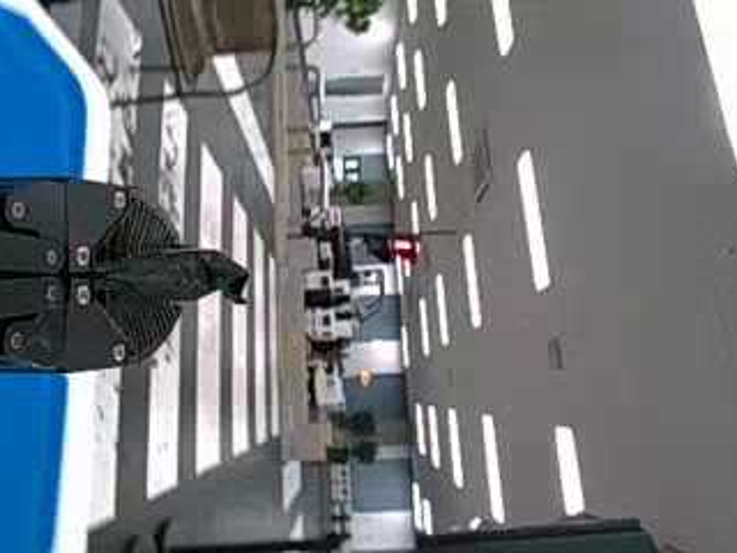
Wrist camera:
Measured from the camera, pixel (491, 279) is 5.8 metres away.
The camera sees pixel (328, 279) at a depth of 9.1 metres.
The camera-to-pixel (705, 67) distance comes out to 2.3 metres.
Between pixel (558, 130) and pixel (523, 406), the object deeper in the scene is pixel (523, 406).
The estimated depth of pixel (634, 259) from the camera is 3.0 metres.
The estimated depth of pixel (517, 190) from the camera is 4.8 metres.
